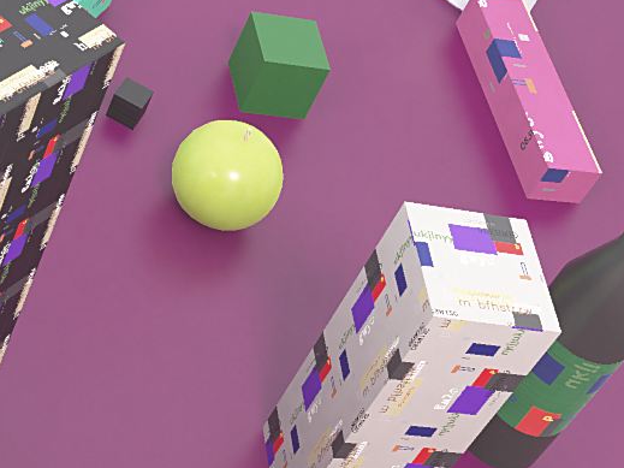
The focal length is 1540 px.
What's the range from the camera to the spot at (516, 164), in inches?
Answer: 45.4 inches
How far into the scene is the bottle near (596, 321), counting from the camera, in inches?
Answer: 33.8 inches
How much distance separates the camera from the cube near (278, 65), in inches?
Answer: 41.5 inches
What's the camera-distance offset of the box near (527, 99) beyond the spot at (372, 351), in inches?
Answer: 14.9 inches
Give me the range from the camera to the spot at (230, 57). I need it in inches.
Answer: 43.7 inches
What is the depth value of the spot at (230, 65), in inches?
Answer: 43.6 inches
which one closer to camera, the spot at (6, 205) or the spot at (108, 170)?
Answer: The spot at (6, 205)
